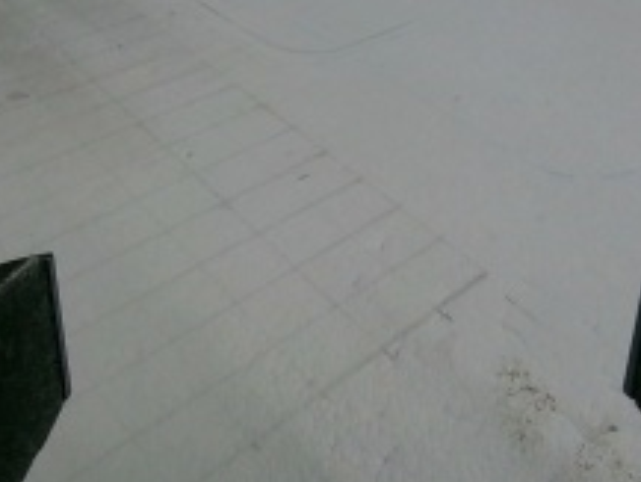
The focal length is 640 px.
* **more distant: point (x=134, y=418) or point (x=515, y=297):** point (x=515, y=297)
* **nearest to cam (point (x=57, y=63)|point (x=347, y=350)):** point (x=347, y=350)
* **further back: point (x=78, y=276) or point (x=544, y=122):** point (x=544, y=122)
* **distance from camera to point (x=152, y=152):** 24.4cm
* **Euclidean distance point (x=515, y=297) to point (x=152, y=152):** 14.1cm
